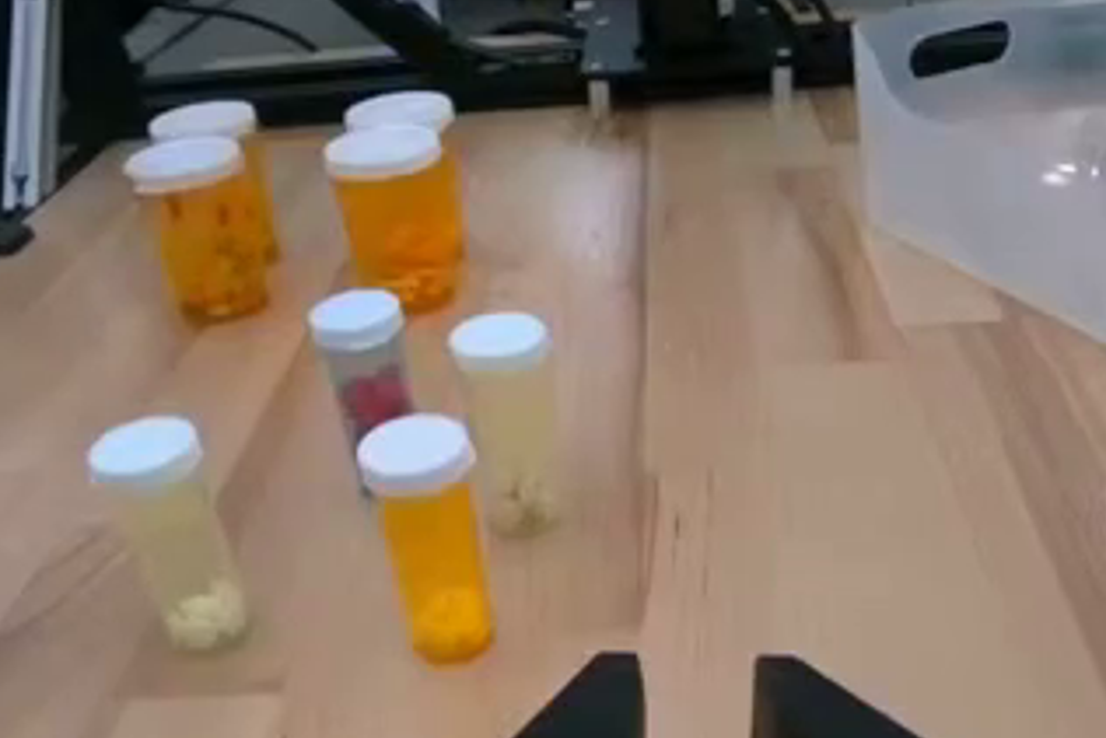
Edge to edge, how wide is the bottle @ (145, 459)?
Answer:
Maybe 2.2 cm.
The bottle @ (145, 459) — how long is it?
Answer:
It measures roughly 6.4 cm.
How far does the camera sit from the white cap @ (418, 456)?
Answer:
I'd estimate 26.4 cm.
